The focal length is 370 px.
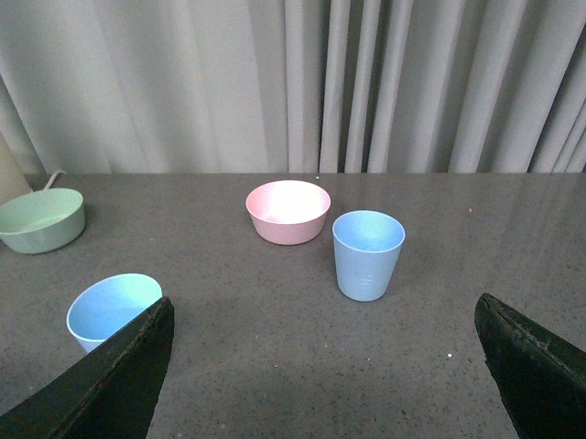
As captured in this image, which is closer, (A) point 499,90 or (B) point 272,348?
(B) point 272,348

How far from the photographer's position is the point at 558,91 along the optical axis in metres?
0.60

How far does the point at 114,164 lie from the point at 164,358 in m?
0.74

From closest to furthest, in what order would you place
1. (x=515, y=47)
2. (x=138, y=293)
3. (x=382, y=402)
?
1. (x=382, y=402)
2. (x=138, y=293)
3. (x=515, y=47)

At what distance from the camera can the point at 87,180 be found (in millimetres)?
703

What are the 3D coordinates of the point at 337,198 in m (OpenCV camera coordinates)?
(0.075, -0.043, 0.623)

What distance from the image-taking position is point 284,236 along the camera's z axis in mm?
491

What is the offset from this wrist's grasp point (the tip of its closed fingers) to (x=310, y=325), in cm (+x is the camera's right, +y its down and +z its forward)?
(1.1, 8.6, 28.9)

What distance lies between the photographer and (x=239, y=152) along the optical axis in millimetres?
700

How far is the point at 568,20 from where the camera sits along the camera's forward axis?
0.53m

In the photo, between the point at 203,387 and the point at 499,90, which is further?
the point at 499,90

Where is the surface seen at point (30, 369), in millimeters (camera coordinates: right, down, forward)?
(-253, 140, 348)

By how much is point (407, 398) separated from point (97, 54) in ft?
2.18

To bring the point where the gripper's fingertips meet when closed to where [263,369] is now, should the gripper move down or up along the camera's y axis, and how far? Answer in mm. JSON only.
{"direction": "down", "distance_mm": 116}

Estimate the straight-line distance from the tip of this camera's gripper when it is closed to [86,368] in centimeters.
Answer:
5.7

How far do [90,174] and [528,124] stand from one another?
828 mm

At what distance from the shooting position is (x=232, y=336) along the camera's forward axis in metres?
0.38

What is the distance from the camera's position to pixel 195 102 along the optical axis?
2.142ft

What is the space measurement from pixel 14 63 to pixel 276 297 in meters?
0.61

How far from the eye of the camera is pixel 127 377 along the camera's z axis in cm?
7.5

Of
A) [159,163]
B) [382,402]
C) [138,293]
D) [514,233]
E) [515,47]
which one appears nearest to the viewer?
[382,402]

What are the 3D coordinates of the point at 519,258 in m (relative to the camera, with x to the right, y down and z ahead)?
(0.300, 0.046, 0.479)

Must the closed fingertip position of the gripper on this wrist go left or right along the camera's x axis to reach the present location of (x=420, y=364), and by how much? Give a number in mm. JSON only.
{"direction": "right", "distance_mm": 113}

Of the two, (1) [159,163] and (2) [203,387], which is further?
(1) [159,163]

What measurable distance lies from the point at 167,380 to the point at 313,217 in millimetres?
301

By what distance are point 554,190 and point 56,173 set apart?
0.94 m

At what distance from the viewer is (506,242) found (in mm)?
508
